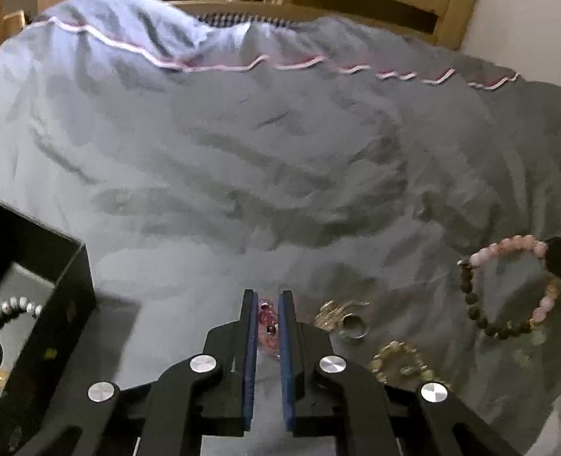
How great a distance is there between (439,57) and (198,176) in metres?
0.56

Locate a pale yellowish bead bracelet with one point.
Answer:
[398,362]

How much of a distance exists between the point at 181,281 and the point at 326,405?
156 millimetres

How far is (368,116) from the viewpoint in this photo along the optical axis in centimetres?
33.8

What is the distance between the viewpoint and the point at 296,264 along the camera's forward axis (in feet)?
0.75

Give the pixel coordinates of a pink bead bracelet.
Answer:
(268, 323)

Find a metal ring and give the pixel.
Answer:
(348,321)

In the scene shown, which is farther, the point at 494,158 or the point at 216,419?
the point at 494,158

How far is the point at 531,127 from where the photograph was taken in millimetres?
430

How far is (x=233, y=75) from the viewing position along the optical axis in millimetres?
384

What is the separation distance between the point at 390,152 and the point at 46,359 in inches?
13.08

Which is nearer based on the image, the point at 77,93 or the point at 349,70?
the point at 77,93

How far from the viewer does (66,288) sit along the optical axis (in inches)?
5.45

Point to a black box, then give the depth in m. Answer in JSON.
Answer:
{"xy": [61, 297], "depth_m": 0.134}

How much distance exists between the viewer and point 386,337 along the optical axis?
0.20 metres

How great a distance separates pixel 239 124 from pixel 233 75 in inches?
4.71

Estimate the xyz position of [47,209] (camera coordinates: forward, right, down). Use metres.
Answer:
(0.205, -0.180, -0.014)

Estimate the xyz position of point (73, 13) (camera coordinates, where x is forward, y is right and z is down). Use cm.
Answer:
(30.8, -28.3, -29.8)

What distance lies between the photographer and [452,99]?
43.2 cm

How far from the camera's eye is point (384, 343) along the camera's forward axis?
0.20 m

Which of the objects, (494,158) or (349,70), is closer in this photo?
(494,158)

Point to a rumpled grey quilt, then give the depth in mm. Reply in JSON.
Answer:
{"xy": [272, 169], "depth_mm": 276}
